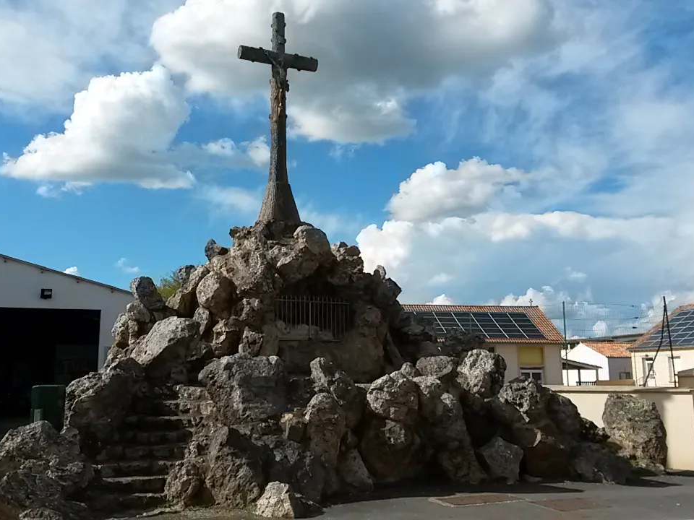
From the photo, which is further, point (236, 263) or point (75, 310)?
point (75, 310)

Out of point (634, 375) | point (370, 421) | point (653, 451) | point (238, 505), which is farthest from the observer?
point (634, 375)

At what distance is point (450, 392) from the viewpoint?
41.6ft

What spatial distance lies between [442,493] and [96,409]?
5541 millimetres

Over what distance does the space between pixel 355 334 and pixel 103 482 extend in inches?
253

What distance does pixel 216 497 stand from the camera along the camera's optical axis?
9.42 metres

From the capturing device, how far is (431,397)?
11.8 metres

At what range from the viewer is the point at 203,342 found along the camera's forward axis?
1342 cm

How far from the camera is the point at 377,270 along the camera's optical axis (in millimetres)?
16094

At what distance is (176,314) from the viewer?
1456 centimetres

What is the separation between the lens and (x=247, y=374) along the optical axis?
11.3m

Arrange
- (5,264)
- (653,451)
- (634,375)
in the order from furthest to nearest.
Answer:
(634,375) > (5,264) > (653,451)

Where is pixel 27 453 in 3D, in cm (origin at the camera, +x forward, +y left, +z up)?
(918, 429, -260)

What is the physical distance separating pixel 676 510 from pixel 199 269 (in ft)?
32.5

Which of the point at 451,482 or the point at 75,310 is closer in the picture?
the point at 451,482

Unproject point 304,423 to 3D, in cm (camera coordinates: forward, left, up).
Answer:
(1057, 64, -248)

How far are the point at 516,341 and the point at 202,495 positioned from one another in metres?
26.0

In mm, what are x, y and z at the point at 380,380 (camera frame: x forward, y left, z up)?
(11469, -544, -1981)

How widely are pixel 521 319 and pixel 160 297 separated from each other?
993 inches

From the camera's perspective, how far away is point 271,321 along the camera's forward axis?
13.8 metres

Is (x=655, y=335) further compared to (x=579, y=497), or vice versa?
(x=655, y=335)

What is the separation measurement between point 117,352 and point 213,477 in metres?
6.07

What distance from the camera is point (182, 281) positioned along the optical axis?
15.6 metres
